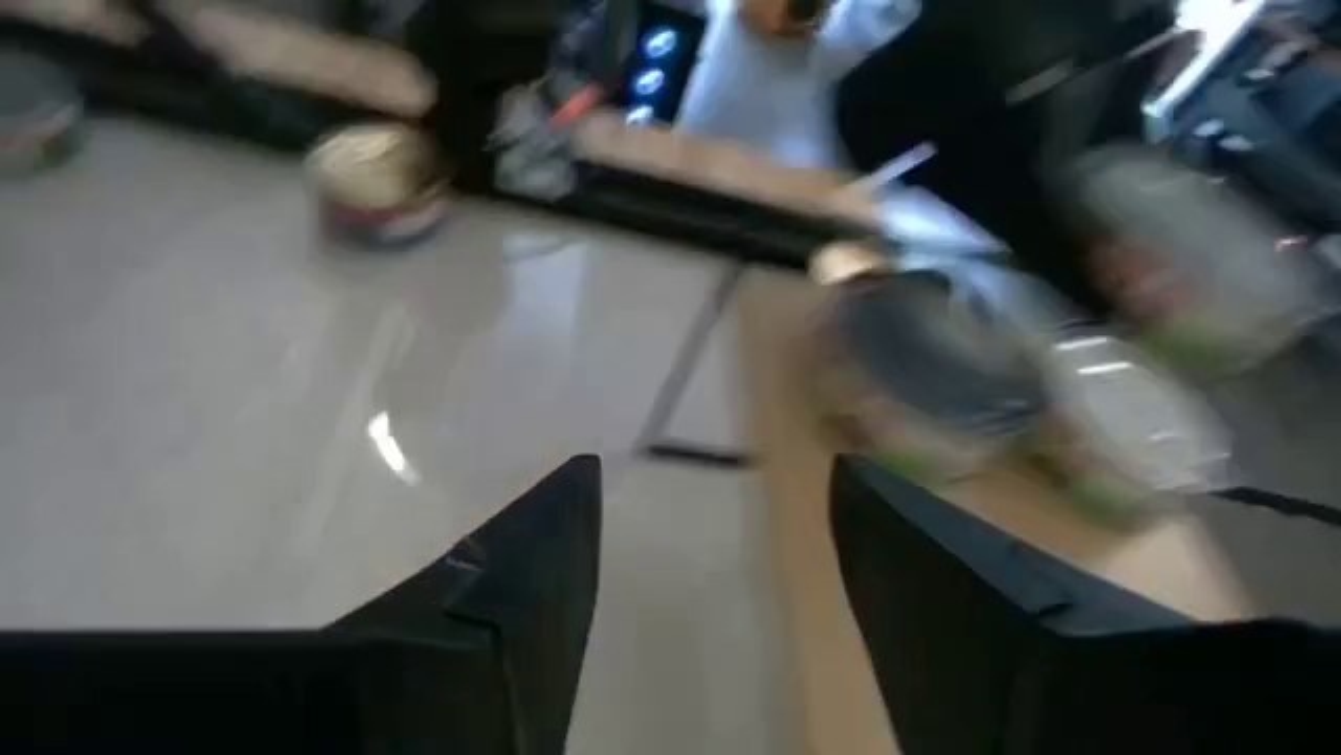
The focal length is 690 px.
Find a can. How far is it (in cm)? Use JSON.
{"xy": [380, 181], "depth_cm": 43.4}
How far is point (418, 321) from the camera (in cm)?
43.3
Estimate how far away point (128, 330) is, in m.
0.37
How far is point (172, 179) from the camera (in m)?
0.45
